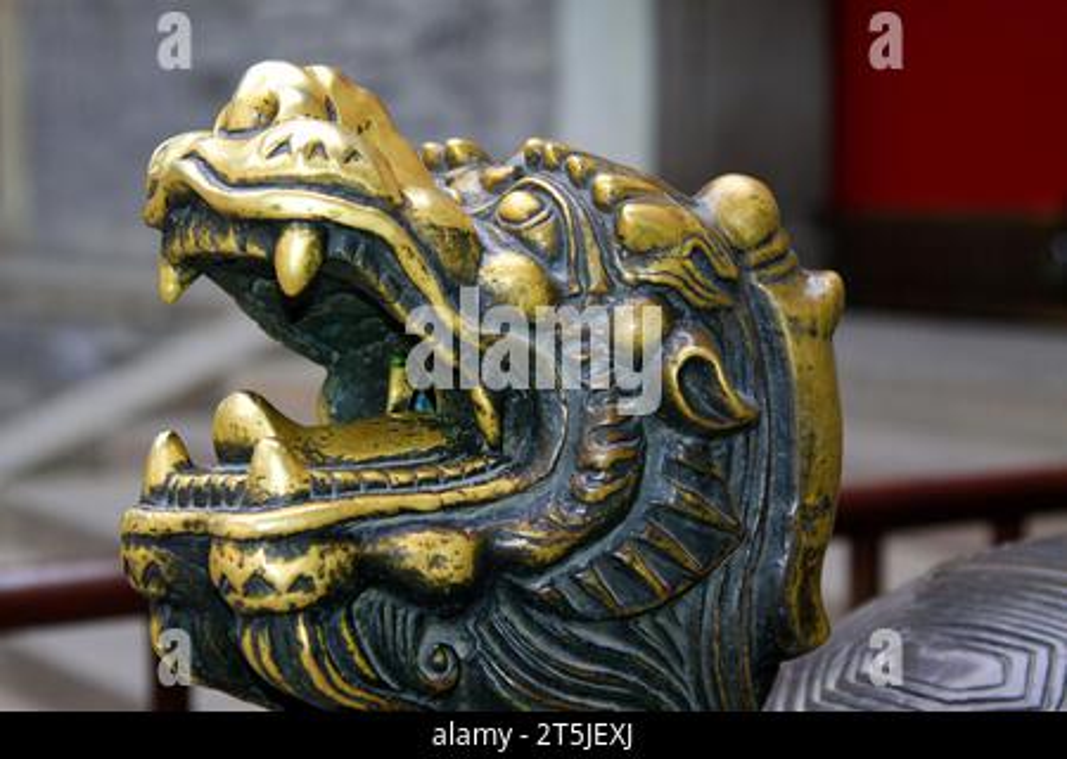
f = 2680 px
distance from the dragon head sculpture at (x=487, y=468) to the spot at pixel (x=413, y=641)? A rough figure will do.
Around 0.1 m

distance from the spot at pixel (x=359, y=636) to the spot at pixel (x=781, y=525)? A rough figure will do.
Around 0.2 m

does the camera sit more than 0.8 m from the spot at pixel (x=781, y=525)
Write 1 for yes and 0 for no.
1

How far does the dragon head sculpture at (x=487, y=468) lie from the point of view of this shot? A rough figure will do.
Around 1.3 m

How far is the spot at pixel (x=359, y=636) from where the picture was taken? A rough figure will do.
Around 1.3 m

